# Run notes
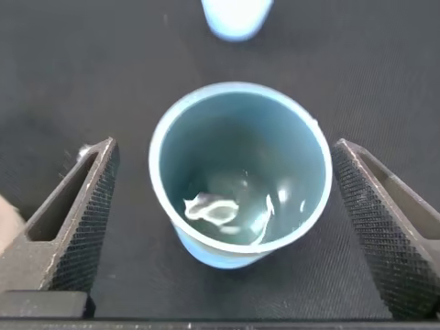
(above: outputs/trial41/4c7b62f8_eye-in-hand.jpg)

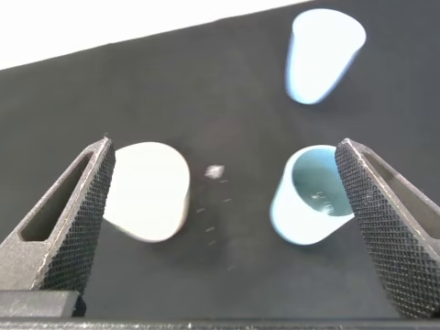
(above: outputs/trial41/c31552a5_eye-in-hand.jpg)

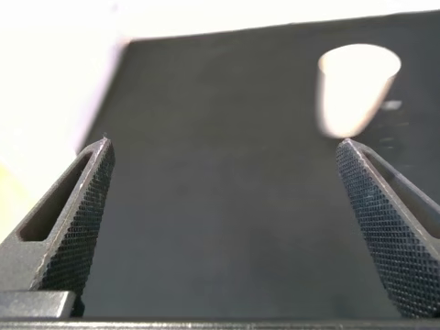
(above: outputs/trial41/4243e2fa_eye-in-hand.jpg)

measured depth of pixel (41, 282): 6 cm.
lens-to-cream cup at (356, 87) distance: 35 cm.
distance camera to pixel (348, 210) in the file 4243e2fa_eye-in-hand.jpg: 36 cm.
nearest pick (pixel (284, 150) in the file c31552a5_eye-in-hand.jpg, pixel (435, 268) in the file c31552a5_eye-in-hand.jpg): Pixel (435, 268) in the file c31552a5_eye-in-hand.jpg.
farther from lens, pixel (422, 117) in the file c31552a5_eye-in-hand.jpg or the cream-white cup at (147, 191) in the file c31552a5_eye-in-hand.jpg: Pixel (422, 117) in the file c31552a5_eye-in-hand.jpg.
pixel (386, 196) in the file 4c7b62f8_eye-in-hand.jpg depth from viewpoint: 9 cm.
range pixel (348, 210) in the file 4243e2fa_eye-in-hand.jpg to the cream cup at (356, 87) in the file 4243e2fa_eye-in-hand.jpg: 14 cm.
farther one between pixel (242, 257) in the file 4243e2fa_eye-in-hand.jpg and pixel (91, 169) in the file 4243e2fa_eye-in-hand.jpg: Pixel (242, 257) in the file 4243e2fa_eye-in-hand.jpg.
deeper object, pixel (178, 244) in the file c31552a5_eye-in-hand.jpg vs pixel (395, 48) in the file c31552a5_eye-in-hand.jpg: Pixel (395, 48) in the file c31552a5_eye-in-hand.jpg.
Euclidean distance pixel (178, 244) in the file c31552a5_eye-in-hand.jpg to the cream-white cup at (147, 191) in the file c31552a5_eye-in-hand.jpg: 9 cm.
